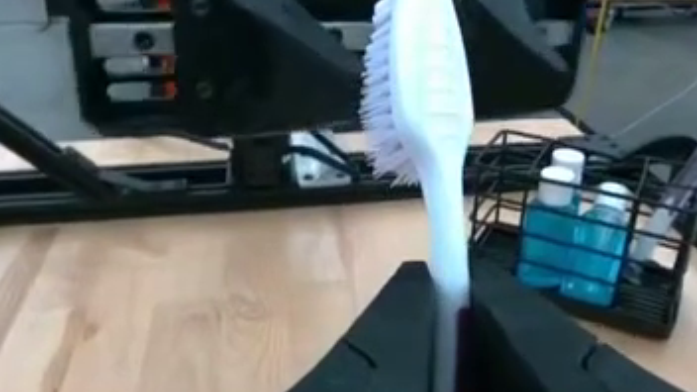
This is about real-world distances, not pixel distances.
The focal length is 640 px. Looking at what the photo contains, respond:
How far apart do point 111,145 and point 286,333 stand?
370mm

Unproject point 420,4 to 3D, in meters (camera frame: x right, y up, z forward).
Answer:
(0.014, 0.036, 0.117)

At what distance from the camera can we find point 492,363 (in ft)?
0.27

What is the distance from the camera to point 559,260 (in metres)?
0.44

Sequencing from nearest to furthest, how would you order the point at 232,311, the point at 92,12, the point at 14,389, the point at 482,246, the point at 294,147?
the point at 92,12
the point at 14,389
the point at 232,311
the point at 482,246
the point at 294,147

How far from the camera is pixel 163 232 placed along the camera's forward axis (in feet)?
1.84

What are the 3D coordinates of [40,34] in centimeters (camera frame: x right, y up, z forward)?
(-193.9, 102.2, 407.7)

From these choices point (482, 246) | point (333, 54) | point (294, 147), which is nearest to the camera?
point (333, 54)

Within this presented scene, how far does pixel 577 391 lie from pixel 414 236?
49.1 centimetres

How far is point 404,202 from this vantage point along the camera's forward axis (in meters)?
0.60

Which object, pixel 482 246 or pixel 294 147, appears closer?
pixel 482 246

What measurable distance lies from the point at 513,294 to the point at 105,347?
399mm

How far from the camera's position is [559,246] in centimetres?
43.9

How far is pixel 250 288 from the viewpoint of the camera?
0.49 meters

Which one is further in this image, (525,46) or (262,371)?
(262,371)

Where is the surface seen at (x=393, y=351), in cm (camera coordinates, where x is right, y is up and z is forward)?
(0.5, -1.7, 7.1)

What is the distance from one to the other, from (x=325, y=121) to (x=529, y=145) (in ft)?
1.83

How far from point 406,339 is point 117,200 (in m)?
0.54

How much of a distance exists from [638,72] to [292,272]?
3765 millimetres

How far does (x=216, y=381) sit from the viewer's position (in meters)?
0.40

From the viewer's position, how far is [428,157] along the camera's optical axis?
10.5 cm

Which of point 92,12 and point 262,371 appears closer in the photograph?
point 92,12

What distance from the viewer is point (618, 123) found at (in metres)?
3.01
